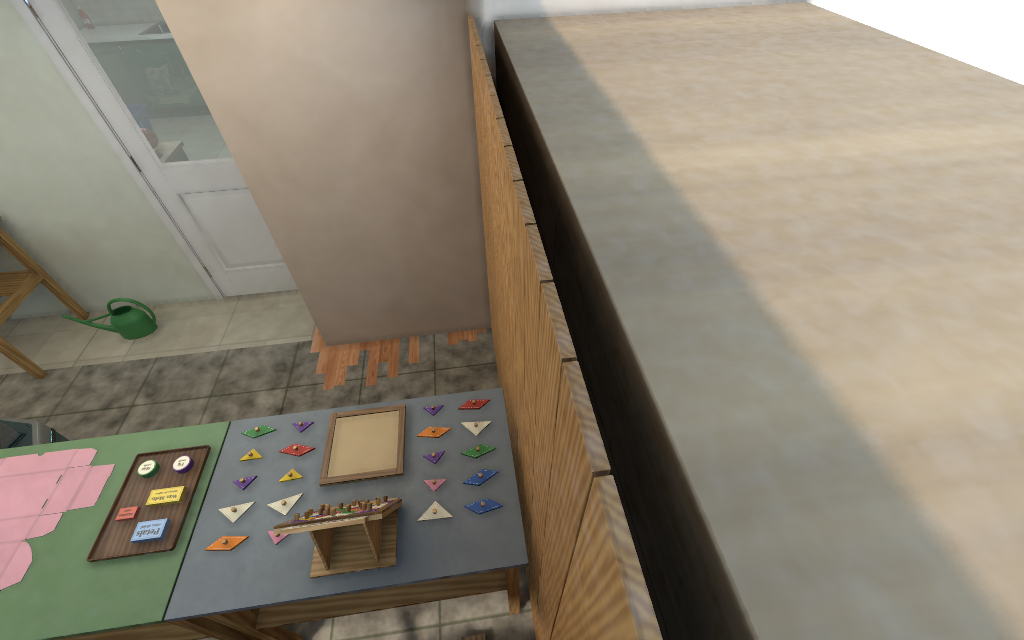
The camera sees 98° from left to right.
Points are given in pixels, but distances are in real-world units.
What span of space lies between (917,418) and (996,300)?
11.66 inches

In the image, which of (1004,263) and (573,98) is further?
(573,98)

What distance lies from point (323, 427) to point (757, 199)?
1501 mm

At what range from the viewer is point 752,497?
17.58 inches

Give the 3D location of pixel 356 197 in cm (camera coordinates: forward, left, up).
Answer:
(221.4, 77.5, 61.0)

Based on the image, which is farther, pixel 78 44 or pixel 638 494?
pixel 78 44

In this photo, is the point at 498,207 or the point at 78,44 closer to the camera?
the point at 498,207

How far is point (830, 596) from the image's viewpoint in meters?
0.39

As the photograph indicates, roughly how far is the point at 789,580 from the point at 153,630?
2.01 metres

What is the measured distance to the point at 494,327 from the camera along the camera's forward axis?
2.51 meters

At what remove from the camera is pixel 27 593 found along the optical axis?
1250mm

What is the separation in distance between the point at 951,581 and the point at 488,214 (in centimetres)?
165.7

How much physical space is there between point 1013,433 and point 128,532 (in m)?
2.00

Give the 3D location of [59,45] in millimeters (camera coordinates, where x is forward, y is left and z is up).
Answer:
(2103, 2142, 1299)

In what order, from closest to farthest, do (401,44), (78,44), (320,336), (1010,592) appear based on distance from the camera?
(1010,592)
(401,44)
(78,44)
(320,336)

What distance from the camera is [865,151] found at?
945 millimetres

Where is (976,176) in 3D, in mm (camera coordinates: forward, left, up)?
(866, -905, 280)

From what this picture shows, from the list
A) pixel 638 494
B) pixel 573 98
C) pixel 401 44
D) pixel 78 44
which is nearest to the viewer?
pixel 638 494

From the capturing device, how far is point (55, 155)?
244.1 centimetres

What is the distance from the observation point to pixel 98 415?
2.61m

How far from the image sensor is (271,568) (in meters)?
1.28

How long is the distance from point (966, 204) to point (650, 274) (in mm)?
631

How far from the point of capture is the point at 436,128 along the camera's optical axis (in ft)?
6.64
